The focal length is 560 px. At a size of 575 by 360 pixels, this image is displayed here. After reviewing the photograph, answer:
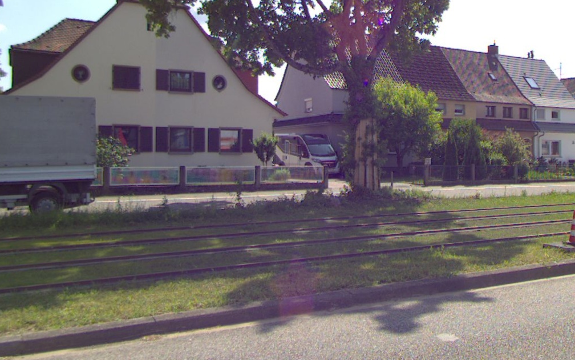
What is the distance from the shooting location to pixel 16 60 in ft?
89.9

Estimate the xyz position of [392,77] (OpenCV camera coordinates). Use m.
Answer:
(7.80, -7.22, 40.42)

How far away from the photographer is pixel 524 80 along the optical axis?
47498 millimetres

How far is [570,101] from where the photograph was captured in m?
47.3

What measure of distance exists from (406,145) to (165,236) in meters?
25.8

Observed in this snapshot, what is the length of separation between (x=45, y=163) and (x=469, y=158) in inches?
878

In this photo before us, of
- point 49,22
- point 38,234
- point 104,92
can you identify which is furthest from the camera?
point 49,22

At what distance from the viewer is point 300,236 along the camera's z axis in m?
9.98

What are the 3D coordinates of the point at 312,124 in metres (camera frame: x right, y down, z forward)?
(1.82, -3.71, 39.09)

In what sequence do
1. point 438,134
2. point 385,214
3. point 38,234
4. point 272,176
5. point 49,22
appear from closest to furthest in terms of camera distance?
point 38,234 < point 385,214 < point 272,176 < point 49,22 < point 438,134

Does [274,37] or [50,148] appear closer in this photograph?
[50,148]

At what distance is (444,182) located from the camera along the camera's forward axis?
27.6 metres

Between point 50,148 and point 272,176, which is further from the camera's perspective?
point 272,176

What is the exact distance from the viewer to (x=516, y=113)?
44.6 meters

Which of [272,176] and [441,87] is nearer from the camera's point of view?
[272,176]

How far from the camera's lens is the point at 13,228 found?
11603mm

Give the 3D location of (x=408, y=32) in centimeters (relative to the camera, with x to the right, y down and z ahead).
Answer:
(498, -579, 2228)

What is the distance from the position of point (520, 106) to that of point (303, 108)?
62.7ft

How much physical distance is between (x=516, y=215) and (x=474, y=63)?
36.4 metres

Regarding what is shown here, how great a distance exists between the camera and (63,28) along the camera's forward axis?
2966 centimetres

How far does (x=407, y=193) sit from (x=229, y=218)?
6.70 m

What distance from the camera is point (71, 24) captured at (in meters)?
30.1

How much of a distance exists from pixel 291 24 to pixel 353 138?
4.00 meters
